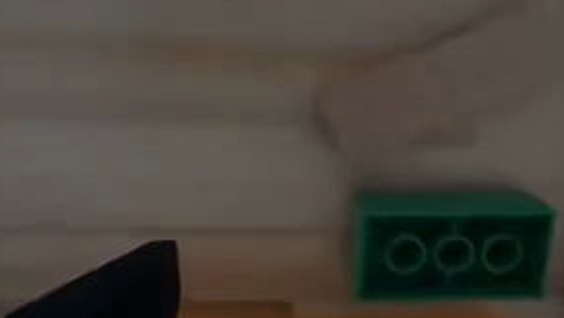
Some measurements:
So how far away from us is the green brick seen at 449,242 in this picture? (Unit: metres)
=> Roughly 0.209 m.
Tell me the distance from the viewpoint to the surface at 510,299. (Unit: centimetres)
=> Roughly 20.7 cm.
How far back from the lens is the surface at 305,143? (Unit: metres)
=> Roughly 0.211 m.
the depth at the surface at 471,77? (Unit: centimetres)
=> Roughly 20.8 cm.
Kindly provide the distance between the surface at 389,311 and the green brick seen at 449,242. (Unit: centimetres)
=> Roughly 3.7 cm.
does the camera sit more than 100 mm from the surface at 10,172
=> Yes.
